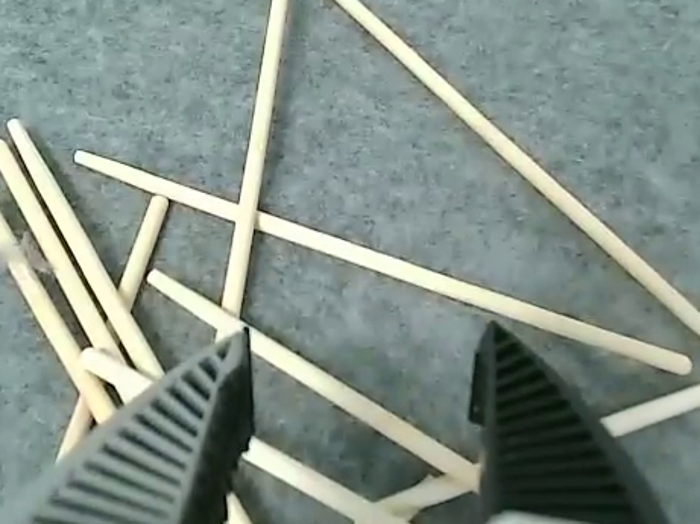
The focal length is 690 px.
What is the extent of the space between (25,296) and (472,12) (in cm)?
13.4

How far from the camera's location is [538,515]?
3.24 inches

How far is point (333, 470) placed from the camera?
0.161 metres

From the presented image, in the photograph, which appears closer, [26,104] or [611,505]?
[611,505]

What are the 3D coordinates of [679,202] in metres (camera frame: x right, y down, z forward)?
(0.083, -0.015, 0.178)

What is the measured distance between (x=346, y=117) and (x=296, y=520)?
97mm

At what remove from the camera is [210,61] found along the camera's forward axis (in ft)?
0.582

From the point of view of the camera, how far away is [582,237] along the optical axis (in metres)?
0.174

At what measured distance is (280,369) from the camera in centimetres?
16.2

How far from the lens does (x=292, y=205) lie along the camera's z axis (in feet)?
0.560

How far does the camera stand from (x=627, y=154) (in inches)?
7.03

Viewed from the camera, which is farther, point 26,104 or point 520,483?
point 26,104

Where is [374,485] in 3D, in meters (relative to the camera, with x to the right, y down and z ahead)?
(0.005, 0.051, 0.161)

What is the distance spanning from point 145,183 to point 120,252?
18mm

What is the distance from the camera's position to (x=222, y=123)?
17.5 cm

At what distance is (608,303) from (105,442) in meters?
0.125

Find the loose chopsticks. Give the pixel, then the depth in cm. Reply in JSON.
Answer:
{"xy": [374, 262], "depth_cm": 16.9}

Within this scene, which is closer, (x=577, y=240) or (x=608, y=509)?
(x=608, y=509)
